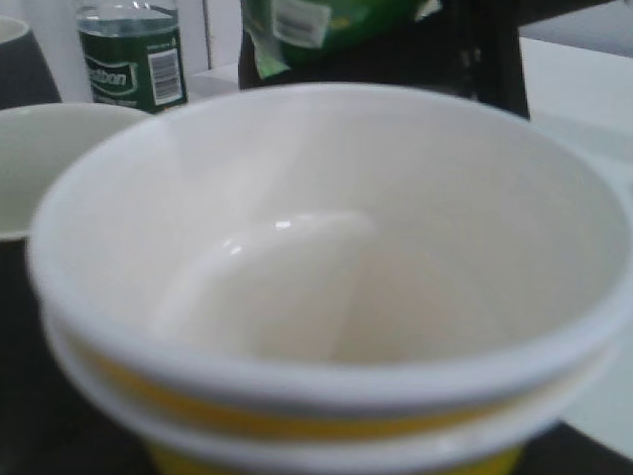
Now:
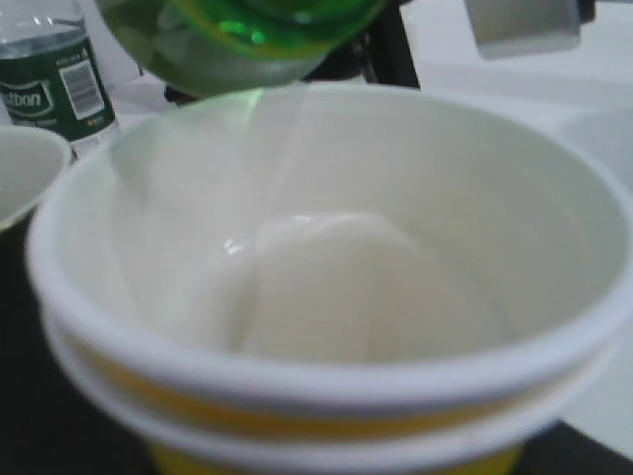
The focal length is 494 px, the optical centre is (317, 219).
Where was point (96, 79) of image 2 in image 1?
[179, 68]
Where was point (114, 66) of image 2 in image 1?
[187, 56]
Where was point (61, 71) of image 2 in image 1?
[150, 56]
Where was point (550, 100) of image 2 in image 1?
[619, 153]
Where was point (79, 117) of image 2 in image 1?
[157, 103]
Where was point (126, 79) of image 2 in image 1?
[196, 70]
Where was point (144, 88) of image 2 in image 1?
[208, 81]
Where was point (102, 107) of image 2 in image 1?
[179, 96]
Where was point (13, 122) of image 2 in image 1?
[94, 98]
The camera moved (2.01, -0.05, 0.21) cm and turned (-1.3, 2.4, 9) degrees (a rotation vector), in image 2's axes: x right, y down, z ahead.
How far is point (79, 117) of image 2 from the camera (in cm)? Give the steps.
Same point in image 1: (157, 103)
Lens distortion: small
Without the rotation = (157, 103) rotated by (1.3, -2.4, -9) degrees = (115, 118)
Disparity in x = 115 − 79 = 36 px
Pixels from centre = 115 − 317 = -202 px
Depth = (focal length × move right − pixels from centre × move ahead) / disparity = (494 × 2.01 − (-202) × 0.21) / 36 = (992.94 − (-42.42)) / 36 = 1035.36 / 36 = 28.8 cm
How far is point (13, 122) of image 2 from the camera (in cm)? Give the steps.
Same point in image 1: (94, 98)
Lens distortion: small
Without the rotation = (94, 98) rotated by (1.3, -2.4, -9) degrees = (50, 123)
Disparity in x = 50 − 13 = 37 px
Pixels from centre = 50 − 317 = -267 px
Depth = (focal length × move right − pixels from centre × move ahead) / disparity = (494 × 2.01 − (-267) × 0.21) / 37 = (992.94 − (-56.07)) / 37 = 1049.01 / 37 = 28.4 cm
